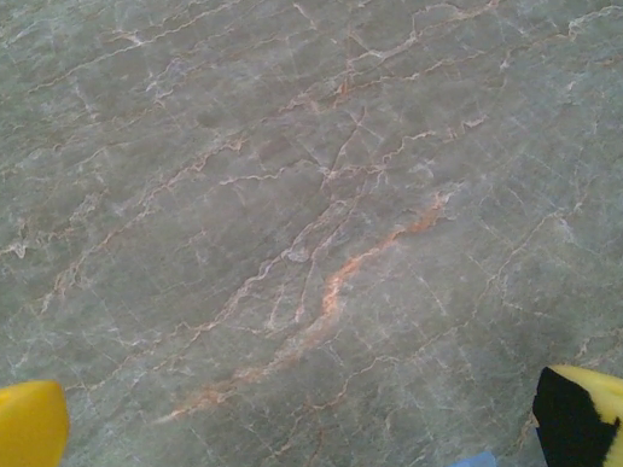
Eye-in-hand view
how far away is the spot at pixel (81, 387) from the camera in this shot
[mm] Looks like 223 mm.
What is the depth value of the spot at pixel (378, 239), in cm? It's roughly 24.6 cm from the lens.
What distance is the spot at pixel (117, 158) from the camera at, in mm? It's 255 mm away.
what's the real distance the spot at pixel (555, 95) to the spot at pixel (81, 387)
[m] That's roughly 0.294 m.
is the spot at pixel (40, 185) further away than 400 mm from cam no
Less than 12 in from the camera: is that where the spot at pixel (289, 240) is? yes
